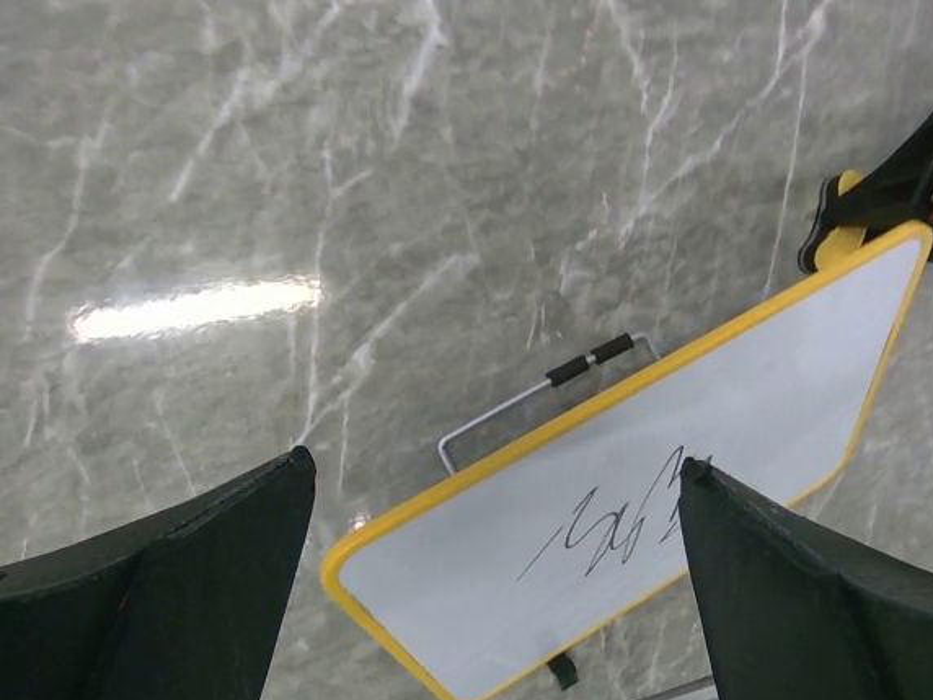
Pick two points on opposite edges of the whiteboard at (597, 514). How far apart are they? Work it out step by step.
True span ≈ 29.4 cm
Endpoints: (377, 638), (888, 351)
Span in pixels = √((888 − 377)² + (638 − 351)²) = 586 px
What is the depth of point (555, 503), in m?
0.272
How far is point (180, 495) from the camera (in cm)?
35.2
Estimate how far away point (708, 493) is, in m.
0.125
